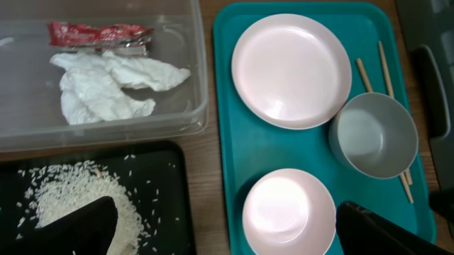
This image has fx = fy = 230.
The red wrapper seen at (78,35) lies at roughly 298 mm from the camera.
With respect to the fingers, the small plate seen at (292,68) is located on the right.
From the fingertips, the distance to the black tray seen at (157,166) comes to 249 mm.
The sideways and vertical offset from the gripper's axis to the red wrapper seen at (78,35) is 194 mm left and 50 mm up.
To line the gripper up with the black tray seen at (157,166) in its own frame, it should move 99 mm left and 118 mm down.
